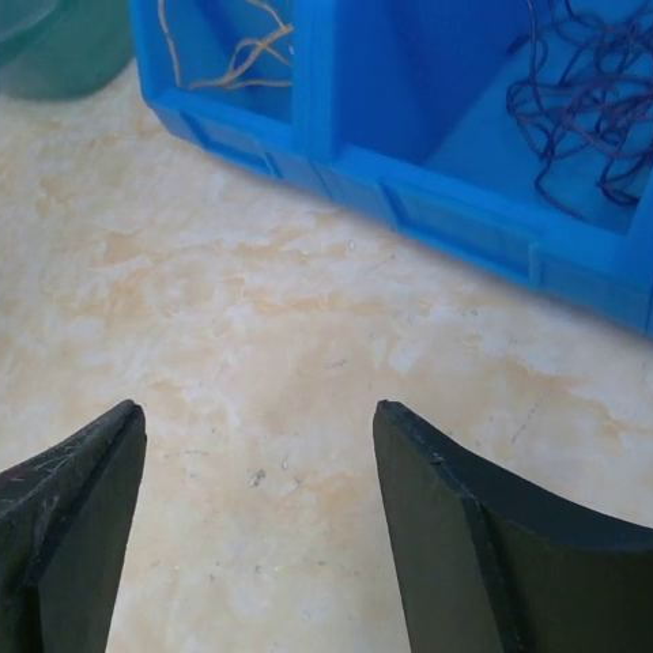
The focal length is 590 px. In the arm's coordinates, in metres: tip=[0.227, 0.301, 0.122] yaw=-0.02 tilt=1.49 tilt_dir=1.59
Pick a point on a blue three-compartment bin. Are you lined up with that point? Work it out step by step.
Blue three-compartment bin: pixel (376, 123)
Spot straight below the gripper: (385, 529)
Offset right in the image ≈ 0.031 m
Offset up in the image ≈ 0.167 m
Image right, in the arm's axes = (cos(yaw), sin(yaw)) = (cos(-0.02), sin(-0.02)) = (1.000, -0.020)
Image up, in the arm's axes = (-sin(yaw), cos(yaw)) = (0.020, 1.000)
Move = offset right * image right + offset up * image up = 0.031 * (1.000, -0.020) + 0.167 * (0.020, 1.000) = (0.034, 0.166) m
Target = tip + move = (0.227, 0.301) + (0.034, 0.166) = (0.261, 0.467) m
Length of the move = sqrt(0.034^2 + 0.166^2) = 0.169 m
Lined up (within 0.02 m)? 0.169 >= 0.02, so no
